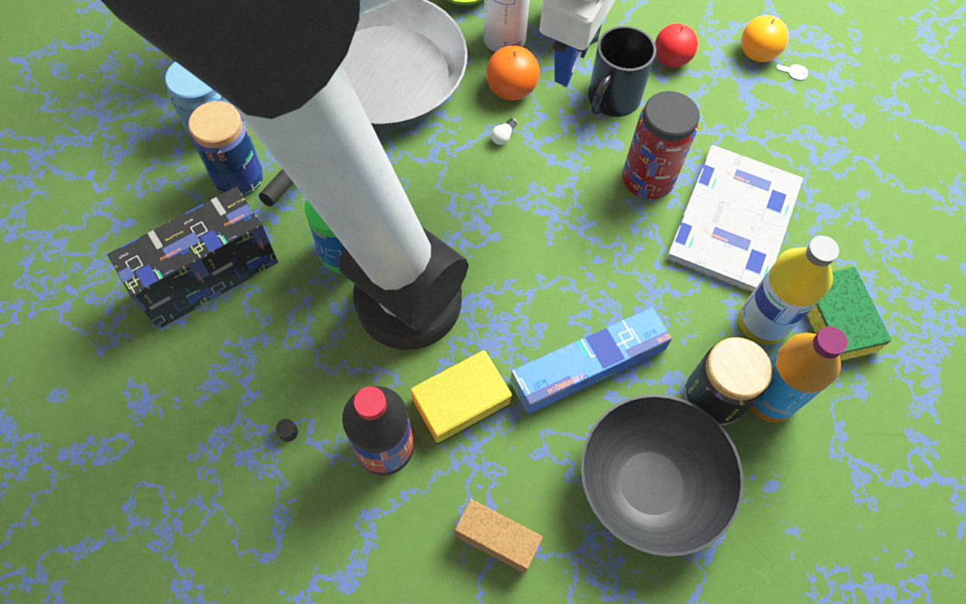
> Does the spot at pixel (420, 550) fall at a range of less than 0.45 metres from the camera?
no
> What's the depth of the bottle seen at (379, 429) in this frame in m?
0.803
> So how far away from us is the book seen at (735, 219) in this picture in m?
1.057
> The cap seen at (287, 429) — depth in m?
0.919
